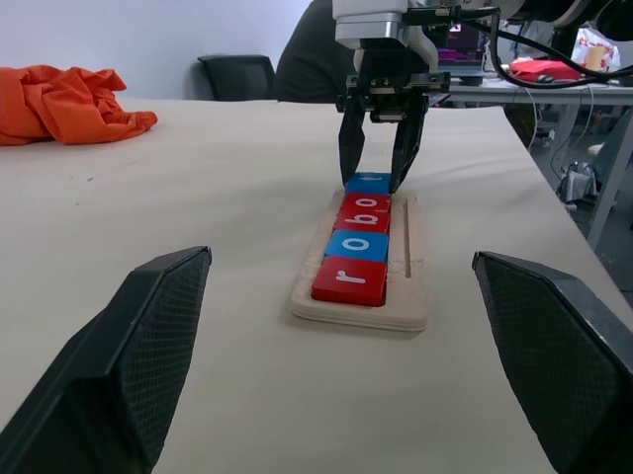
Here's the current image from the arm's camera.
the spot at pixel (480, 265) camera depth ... 10 centimeters
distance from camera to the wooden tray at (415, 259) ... 22 centimeters
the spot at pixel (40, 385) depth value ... 6 centimeters
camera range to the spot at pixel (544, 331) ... 7 centimeters
